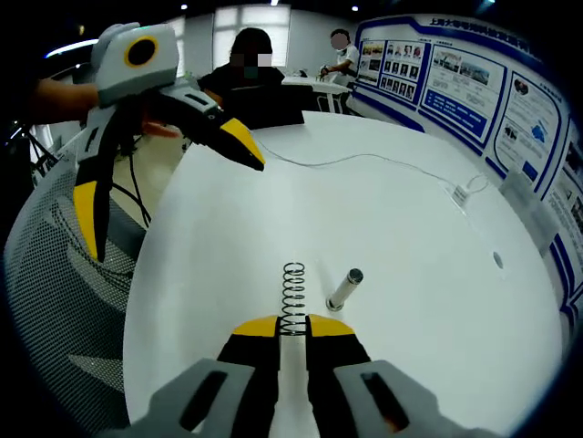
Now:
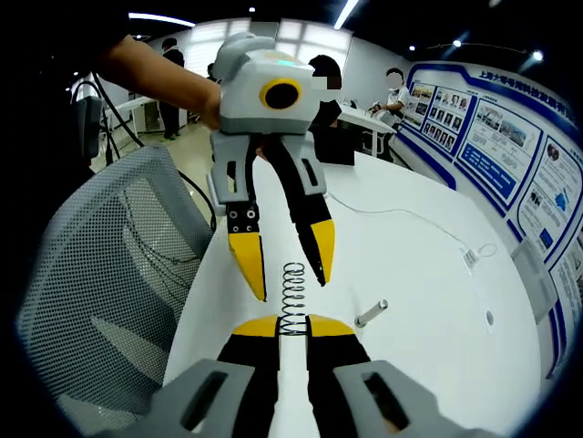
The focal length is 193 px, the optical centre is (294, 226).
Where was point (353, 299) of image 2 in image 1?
[322, 274]
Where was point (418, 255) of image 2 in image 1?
[396, 200]
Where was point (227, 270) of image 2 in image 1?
[159, 270]
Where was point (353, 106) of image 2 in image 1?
[304, 75]
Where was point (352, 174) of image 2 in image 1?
[303, 132]
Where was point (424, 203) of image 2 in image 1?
[391, 146]
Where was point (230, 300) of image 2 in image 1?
[164, 306]
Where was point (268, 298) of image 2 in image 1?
[205, 295]
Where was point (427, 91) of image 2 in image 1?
[378, 47]
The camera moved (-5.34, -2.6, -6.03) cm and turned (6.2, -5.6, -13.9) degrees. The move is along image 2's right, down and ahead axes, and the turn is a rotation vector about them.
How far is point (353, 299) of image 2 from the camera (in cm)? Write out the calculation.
Same point in image 1: (322, 274)
Lens distortion: too large to triangulate
Estimated depth ≈ 24.3 cm
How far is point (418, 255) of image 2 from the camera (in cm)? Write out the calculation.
Same point in image 1: (396, 200)
Lens distortion: too large to triangulate
Estimated depth ≈ 33.3 cm
